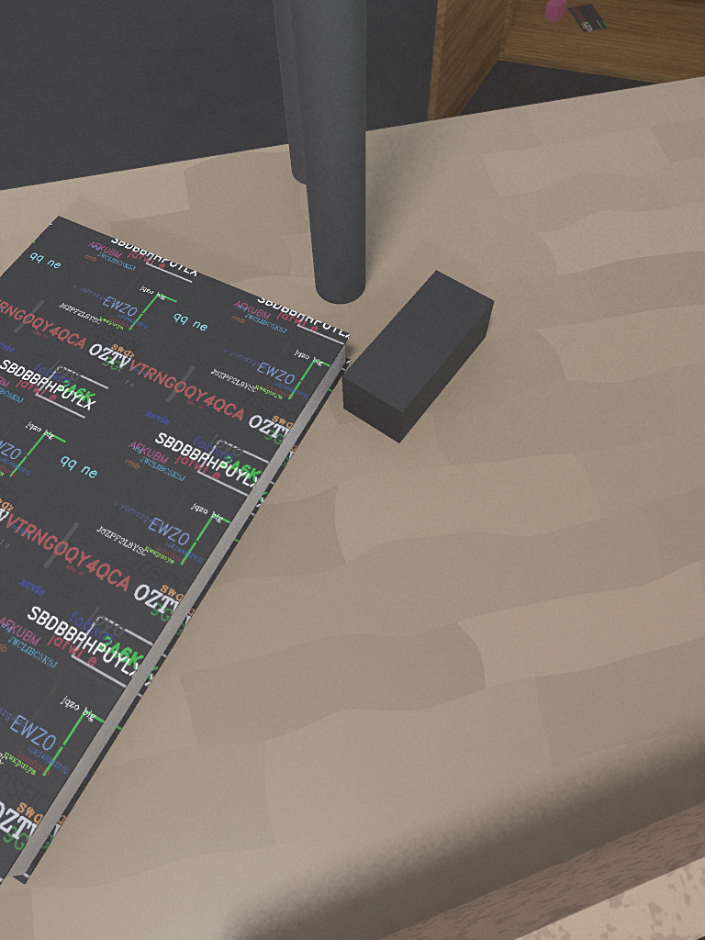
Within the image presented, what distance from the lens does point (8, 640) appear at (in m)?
0.22

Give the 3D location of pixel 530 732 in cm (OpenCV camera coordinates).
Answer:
(5.6, 8.2, 22.2)

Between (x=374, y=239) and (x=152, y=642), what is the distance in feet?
0.65

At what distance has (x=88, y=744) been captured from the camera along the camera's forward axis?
0.676 feet

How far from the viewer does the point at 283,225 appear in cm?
32.3

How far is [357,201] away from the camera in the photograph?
0.840ft

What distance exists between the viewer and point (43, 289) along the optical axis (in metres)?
0.28

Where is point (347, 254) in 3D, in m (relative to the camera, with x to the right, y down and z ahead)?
(-0.002, -0.084, 0.276)

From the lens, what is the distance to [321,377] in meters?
0.26

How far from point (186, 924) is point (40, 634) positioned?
9.5 centimetres

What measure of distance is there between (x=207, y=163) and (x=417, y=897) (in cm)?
31.7

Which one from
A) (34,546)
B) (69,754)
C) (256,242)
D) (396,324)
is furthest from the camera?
(256,242)

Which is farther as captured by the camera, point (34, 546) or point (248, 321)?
point (248, 321)

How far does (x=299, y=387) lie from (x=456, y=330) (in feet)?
0.21

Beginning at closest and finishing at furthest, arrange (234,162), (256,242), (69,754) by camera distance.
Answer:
(69,754)
(256,242)
(234,162)

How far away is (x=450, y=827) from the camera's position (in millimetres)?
211

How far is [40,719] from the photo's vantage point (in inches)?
8.24

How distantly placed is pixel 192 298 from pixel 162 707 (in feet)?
0.51

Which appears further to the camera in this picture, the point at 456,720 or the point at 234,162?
the point at 234,162

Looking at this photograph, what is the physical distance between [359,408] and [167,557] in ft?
0.29

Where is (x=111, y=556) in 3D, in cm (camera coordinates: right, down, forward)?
(-7.9, 2.8, 23.2)

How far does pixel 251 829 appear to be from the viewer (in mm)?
211
